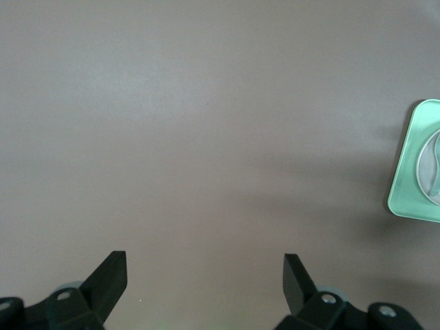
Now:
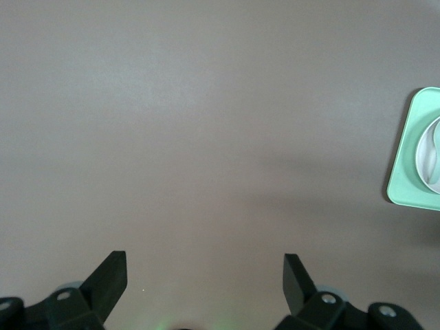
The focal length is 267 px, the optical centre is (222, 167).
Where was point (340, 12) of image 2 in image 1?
[342, 23]
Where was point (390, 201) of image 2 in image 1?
[391, 212]
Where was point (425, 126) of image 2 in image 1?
[426, 138]
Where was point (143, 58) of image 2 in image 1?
[143, 65]
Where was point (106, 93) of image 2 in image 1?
[105, 100]
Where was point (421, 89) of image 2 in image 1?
[422, 100]
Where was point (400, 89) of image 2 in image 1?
[401, 101]
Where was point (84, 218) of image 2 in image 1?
[81, 226]
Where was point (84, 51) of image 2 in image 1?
[83, 57]
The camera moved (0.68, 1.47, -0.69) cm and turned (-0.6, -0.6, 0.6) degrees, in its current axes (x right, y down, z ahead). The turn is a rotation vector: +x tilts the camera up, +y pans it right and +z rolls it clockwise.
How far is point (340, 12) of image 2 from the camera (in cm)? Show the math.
Same point in image 1: (342, 23)
Lens distortion: small
Without the rotation = (342, 23) rotated by (0.6, 0.6, -0.6) degrees = (345, 17)
Shift in x = 345 - 340 = 5 px, too small to triangulate
Depth by eye ≈ 55.4 cm
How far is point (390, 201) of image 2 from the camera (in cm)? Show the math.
Same point in image 1: (391, 212)
Lens distortion: small
Without the rotation = (391, 212) rotated by (0.6, 0.6, -0.6) degrees = (395, 208)
Shift in y = 208 - 201 = 7 px, too small to triangulate
Depth by eye ≈ 62.2 cm
